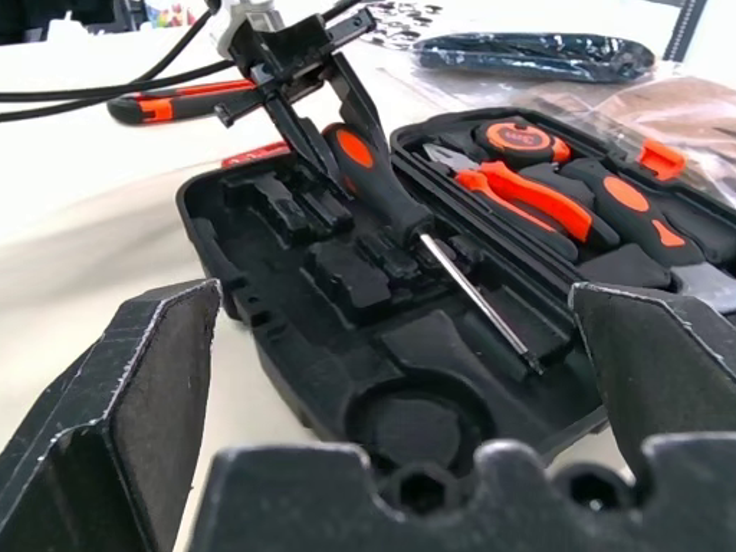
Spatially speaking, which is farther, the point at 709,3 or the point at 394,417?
the point at 709,3

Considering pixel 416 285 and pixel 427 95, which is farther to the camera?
pixel 427 95

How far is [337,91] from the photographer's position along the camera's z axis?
31.8cm

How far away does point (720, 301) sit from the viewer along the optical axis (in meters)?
0.28

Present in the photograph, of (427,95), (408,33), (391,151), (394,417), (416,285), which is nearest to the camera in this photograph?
(394,417)

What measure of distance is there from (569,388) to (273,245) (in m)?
0.17

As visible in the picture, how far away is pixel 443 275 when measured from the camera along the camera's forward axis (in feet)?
0.95

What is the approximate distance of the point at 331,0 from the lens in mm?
275

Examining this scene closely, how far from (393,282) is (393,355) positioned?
5.1cm

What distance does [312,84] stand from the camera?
1.050 feet

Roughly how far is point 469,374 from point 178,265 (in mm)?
175

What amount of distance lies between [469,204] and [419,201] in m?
0.03

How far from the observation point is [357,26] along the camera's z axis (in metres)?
0.30

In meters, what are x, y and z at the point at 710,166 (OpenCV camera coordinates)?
(0.239, -0.077, 0.400)

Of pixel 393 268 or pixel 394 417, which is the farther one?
pixel 393 268

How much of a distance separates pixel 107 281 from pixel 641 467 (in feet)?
0.99

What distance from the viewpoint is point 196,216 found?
12.71 inches

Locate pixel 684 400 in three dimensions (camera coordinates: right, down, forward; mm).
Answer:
(38, 15, 69)

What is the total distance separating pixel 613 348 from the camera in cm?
8.8

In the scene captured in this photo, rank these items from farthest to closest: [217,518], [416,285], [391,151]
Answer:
[391,151]
[416,285]
[217,518]

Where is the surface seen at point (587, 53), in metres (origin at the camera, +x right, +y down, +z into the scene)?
(0.199, -0.202, 0.522)

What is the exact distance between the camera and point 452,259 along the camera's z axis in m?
0.29
